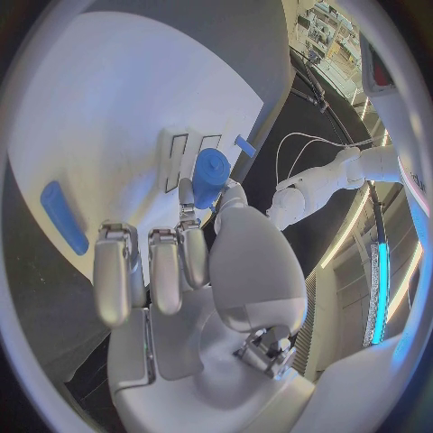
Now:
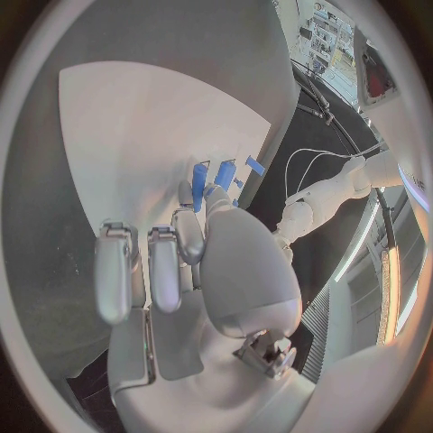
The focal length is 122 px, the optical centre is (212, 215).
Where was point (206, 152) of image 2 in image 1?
[185, 125]
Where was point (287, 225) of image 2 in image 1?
[277, 211]
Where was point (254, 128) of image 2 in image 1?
[246, 104]
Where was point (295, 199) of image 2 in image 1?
[286, 185]
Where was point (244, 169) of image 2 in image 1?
[233, 149]
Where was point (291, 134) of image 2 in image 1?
[284, 118]
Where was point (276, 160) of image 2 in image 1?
[267, 143]
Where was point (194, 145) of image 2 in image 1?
[169, 115]
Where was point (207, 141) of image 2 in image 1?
[187, 111]
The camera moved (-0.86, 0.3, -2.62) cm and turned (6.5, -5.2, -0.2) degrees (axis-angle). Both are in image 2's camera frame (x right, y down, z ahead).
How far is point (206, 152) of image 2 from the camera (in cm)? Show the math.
Same point in image 1: (185, 125)
Lens distortion: too large to triangulate
Depth: about 14.5 cm
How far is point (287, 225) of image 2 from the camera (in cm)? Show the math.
Same point in image 1: (277, 211)
Lens distortion: too large to triangulate
Depth: about 33.2 cm
